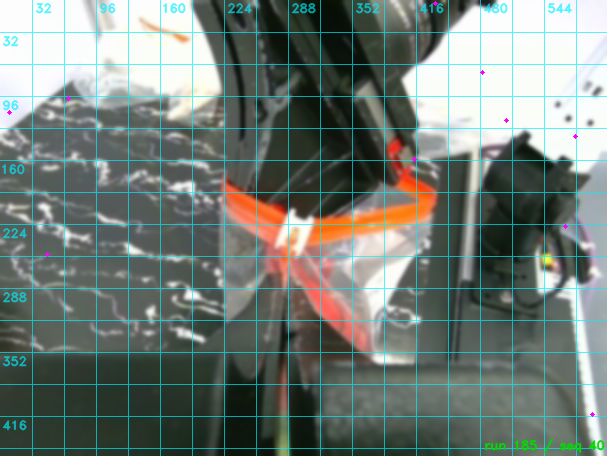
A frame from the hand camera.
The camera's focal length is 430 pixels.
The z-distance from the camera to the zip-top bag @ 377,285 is 7.6 inches.
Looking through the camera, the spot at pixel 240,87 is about 6.7 inches away.
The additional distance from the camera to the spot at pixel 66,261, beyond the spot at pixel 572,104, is 4.6 inches.
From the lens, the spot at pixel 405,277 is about 20.0 inches away.
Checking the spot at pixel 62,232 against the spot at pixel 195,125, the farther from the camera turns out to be the spot at pixel 195,125.
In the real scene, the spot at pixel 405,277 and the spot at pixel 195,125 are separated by 17.0 inches, point to point.
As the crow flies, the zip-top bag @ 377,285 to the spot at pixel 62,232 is 19.6 inches.
